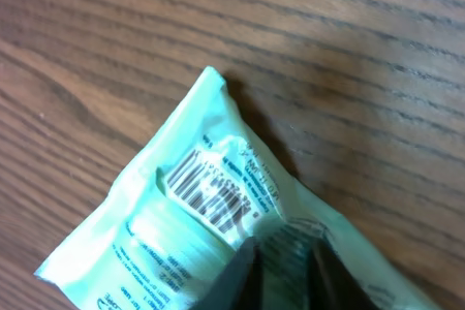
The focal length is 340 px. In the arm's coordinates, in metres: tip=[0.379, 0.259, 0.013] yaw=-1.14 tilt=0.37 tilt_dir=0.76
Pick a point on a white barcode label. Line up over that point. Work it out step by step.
White barcode label: at (199, 183)
Spot straight below the gripper: (282, 257)
Gap right in the picture ≈ -0.024 m
Gap up in the picture ≈ 0.020 m
Picture right, in the arm's axes = (cos(yaw), sin(yaw)) = (cos(-1.14), sin(-1.14)) = (0.418, -0.909)
Picture up, in the arm's axes = (-sin(yaw), cos(yaw)) = (0.909, 0.418)
Move = gap right × picture right + gap up × picture up = -0.024 × (0.418, -0.909) + 0.020 × (0.909, 0.418) = (0.008, 0.030) m
Target = tip + move = (0.379, 0.259) + (0.008, 0.030) = (0.387, 0.289) m
Distance to move = √(0.008² + 0.030²) = 0.031 m
Lined up already (within 0.02 m)? 0.031 ≥ 0.02, so no
